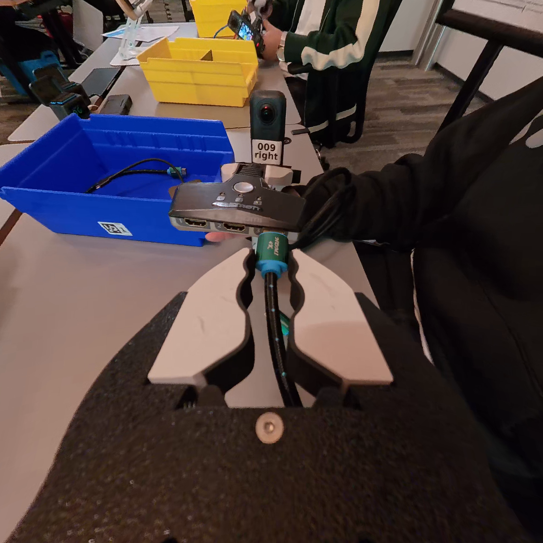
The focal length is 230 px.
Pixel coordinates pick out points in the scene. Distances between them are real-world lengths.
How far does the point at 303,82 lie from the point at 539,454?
1.223 metres

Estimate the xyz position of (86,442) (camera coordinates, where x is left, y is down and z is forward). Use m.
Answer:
(0.040, 0.038, 0.050)

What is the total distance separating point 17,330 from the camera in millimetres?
300

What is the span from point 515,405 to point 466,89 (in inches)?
24.62

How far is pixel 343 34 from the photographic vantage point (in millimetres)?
728

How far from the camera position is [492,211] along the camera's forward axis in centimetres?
27.2

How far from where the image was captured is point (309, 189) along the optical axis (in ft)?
0.810

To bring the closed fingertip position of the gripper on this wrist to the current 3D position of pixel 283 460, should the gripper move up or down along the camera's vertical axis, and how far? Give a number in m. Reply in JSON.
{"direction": "down", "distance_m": 0.048}

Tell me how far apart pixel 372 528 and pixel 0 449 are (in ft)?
1.240

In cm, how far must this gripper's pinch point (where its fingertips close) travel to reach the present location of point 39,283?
39.8

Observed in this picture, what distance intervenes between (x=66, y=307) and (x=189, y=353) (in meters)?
0.362

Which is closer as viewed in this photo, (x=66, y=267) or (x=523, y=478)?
(x=523, y=478)

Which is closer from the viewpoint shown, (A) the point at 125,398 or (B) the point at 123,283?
(A) the point at 125,398

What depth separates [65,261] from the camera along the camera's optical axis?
0.361 m

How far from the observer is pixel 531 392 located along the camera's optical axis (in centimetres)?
21.8

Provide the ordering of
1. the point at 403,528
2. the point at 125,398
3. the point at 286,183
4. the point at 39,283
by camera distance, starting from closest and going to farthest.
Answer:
the point at 403,528 → the point at 125,398 → the point at 286,183 → the point at 39,283

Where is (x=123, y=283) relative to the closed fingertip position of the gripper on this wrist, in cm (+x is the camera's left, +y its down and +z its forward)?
(21.9, 2.9, 19.5)

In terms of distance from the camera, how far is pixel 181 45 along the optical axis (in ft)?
2.348

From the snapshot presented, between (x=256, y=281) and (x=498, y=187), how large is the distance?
322 mm

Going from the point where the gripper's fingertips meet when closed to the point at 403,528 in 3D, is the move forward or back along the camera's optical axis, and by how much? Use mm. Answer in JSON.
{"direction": "back", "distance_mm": 106}

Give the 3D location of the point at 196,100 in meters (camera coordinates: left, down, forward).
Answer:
(0.219, -0.498, 0.663)

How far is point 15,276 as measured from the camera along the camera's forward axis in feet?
1.135

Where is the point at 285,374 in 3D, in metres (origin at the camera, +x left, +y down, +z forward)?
(-0.006, 0.047, 0.103)

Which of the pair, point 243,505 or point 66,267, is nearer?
point 243,505

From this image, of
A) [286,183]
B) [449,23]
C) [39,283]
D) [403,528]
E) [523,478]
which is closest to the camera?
[403,528]

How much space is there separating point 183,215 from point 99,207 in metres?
0.239

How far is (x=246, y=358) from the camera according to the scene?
71mm
